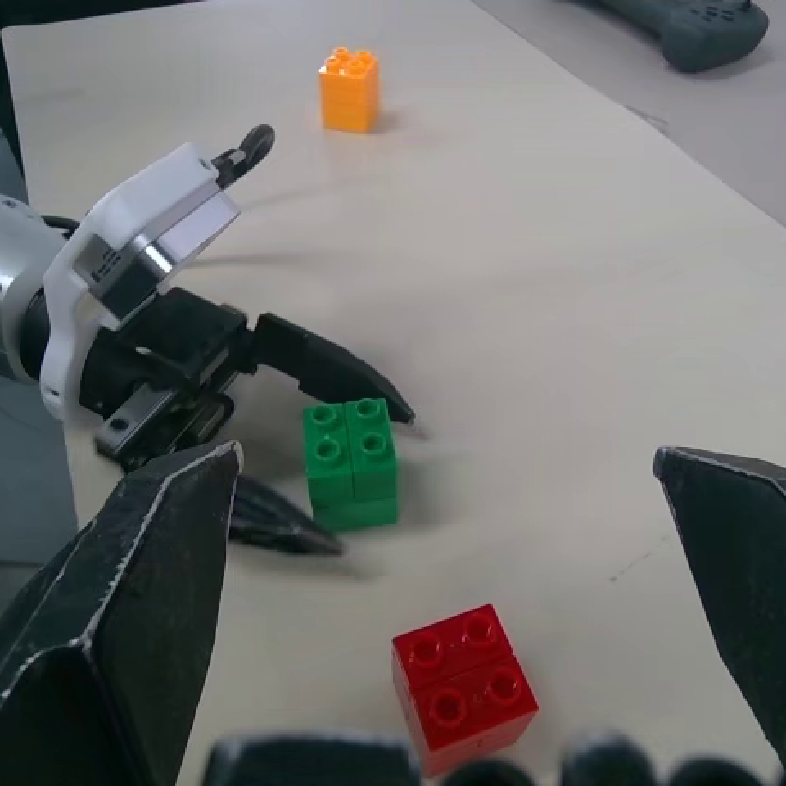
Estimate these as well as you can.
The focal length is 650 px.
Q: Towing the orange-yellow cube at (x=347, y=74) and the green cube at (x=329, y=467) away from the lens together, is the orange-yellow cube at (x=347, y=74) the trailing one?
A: no
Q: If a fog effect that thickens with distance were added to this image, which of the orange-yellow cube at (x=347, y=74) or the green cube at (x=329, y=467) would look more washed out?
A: the orange-yellow cube
